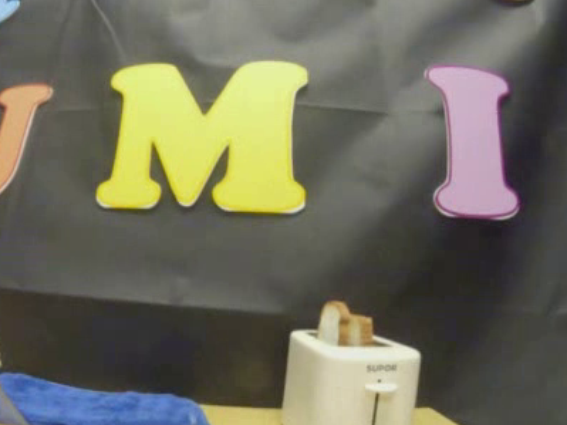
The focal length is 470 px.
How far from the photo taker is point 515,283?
2.142 ft

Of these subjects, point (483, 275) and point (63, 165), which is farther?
point (63, 165)

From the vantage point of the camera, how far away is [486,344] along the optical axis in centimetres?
64.7

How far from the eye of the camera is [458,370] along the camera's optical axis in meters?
0.653

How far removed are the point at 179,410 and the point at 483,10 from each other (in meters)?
1.048

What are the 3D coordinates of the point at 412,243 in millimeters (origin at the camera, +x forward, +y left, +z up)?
(682, -199, -50)

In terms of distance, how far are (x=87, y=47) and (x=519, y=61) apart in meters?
0.877

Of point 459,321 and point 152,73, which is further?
point 152,73

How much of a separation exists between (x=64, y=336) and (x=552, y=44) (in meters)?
1.143

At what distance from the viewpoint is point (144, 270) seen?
69.9cm

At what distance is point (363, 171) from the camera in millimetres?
724

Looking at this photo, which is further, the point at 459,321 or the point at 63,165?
the point at 63,165

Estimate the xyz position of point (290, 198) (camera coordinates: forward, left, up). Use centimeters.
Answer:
(72.5, -1.2, 2.6)

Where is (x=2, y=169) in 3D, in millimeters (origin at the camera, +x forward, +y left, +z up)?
(770, 542, 113)

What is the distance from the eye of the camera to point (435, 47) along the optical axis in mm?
814

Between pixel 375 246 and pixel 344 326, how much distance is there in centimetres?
19.6

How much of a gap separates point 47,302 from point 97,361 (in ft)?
0.473

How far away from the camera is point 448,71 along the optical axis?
74.2 centimetres

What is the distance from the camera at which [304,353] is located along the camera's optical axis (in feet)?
1.709

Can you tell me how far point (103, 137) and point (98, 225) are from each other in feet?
0.635

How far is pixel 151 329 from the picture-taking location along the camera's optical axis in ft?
2.211
